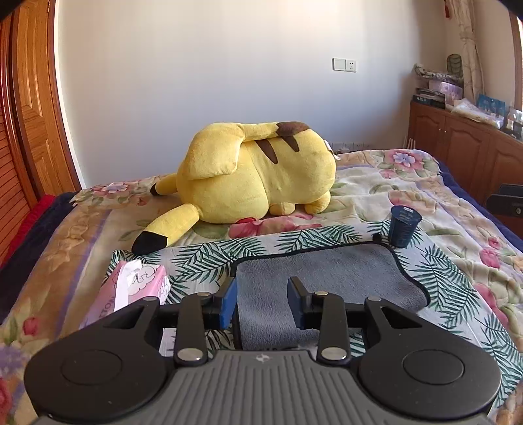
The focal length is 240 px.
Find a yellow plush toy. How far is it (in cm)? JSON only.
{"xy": [238, 171], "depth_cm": 51.3}
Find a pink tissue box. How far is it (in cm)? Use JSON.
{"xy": [142, 280], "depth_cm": 31.4}
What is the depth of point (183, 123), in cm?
137.5
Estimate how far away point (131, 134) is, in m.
1.34
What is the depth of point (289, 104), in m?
1.40
